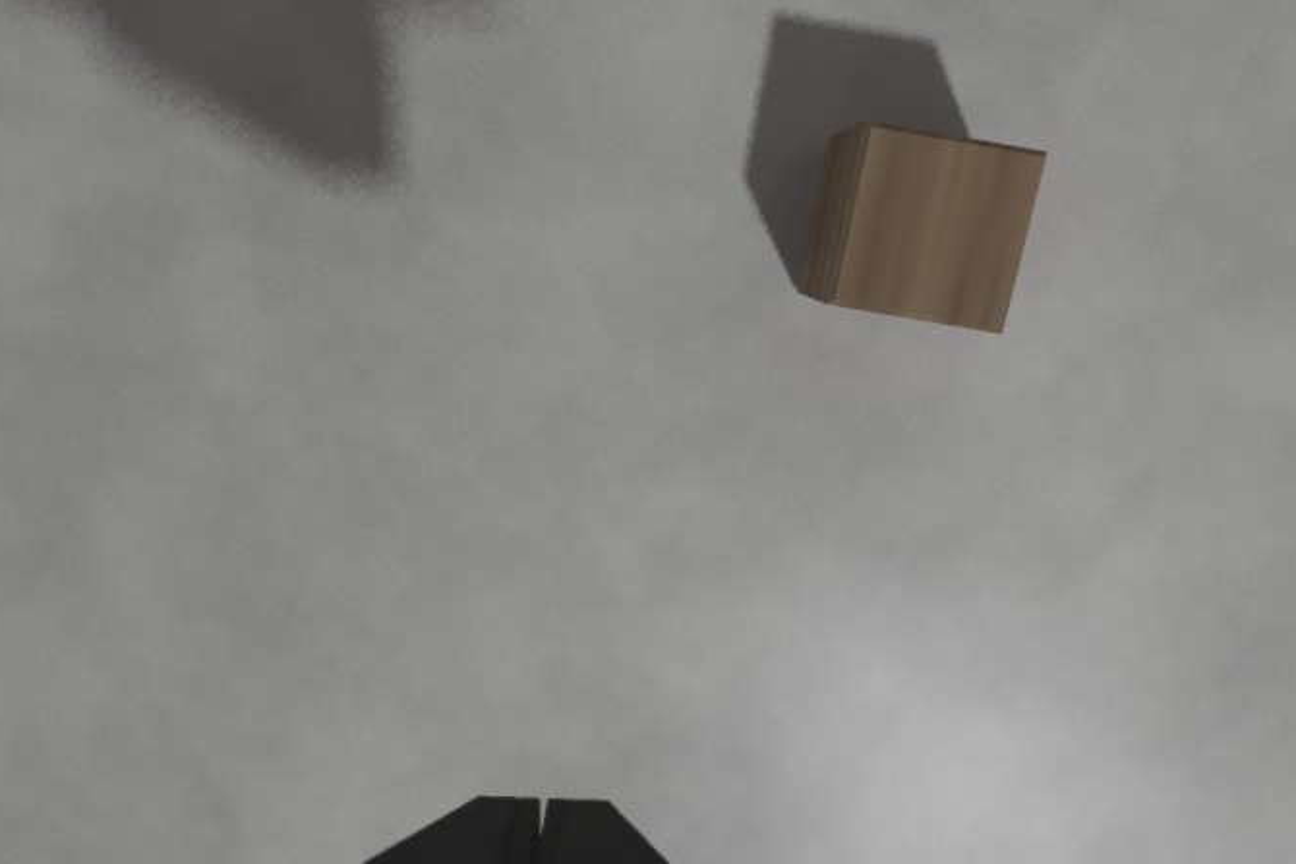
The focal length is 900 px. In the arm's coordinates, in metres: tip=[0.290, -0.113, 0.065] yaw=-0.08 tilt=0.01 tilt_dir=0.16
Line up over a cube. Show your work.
Cube: at (921, 225)
Spot straight below the gripper: (593, 526)
Offset right in the picture ≈ 0.060 m
Offset up in the picture ≈ 0.071 m
Picture right, in the arm's axes = (cos(yaw), sin(yaw)) = (cos(-0.08), sin(-0.08)) = (0.997, -0.080)
Picture up, in the arm's axes = (-sin(yaw), cos(yaw)) = (0.080, 0.997)
Move = offset right * picture right + offset up * picture up = 0.060 * (0.997, -0.080) + 0.071 * (0.080, 0.997) = (0.066, 0.066) m
New position = tip + move = (0.290, -0.113) + (0.066, 0.066) = (0.356, -0.047) m
Length of the move = sqrt(0.066^2 + 0.066^2) = 0.093 m
Already lined up (within 0.02 m)? 0.093 >= 0.02, so no
